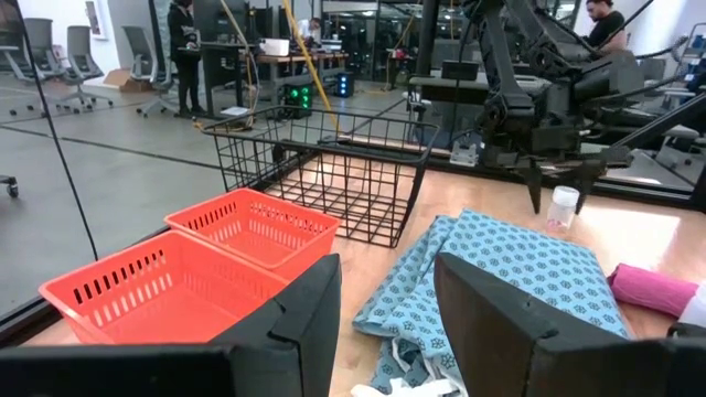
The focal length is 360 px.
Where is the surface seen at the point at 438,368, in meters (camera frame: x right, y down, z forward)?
(0.063, 0.127, 0.271)

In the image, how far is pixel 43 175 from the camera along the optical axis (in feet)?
9.006

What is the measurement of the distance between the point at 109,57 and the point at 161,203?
328.3 centimetres

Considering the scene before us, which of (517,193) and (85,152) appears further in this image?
(85,152)

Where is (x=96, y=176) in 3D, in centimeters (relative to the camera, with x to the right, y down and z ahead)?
(-202.6, -19.7, 276.3)

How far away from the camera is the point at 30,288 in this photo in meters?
1.576

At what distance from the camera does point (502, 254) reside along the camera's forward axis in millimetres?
391

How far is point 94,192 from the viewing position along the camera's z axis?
251.2cm

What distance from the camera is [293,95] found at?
4.626 metres

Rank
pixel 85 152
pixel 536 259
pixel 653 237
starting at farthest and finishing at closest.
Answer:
pixel 85 152
pixel 653 237
pixel 536 259

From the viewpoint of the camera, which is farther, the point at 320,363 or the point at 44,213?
the point at 44,213

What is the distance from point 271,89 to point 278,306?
4.751 m

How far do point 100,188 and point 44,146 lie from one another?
1.395 metres

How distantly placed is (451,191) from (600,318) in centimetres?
36.8

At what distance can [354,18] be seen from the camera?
14.700 ft

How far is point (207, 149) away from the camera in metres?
3.426

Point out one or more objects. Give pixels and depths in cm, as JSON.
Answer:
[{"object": "counter", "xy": [605, 226], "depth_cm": 56.3}]

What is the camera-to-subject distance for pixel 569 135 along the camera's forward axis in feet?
1.699
